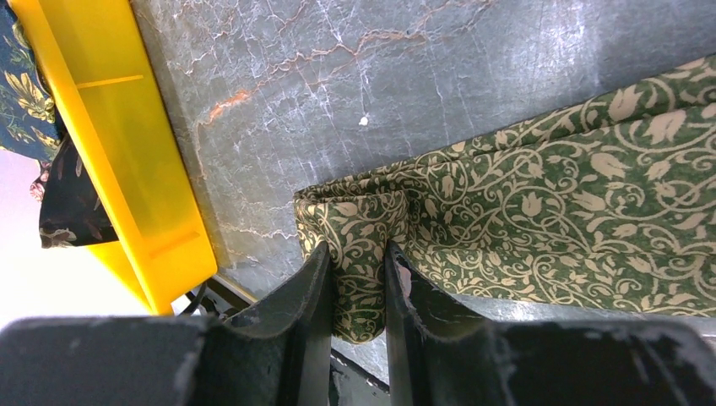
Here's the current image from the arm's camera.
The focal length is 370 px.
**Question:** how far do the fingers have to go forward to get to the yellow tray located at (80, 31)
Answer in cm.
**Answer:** 13.7 cm.

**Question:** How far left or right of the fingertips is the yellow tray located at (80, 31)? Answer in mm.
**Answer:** Left: 166 mm.

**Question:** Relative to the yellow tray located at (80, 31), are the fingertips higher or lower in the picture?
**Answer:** Lower.

